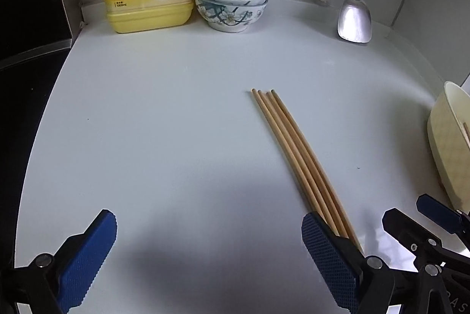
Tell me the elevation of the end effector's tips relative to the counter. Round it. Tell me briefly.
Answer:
The fingertips are 5 centimeters off the counter.
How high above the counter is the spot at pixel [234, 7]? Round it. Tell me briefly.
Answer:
The spot at pixel [234, 7] is 6 centimeters above the counter.
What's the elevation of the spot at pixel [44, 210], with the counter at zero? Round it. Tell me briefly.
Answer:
Relative to the counter, the height of the spot at pixel [44, 210] is 0 centimeters.
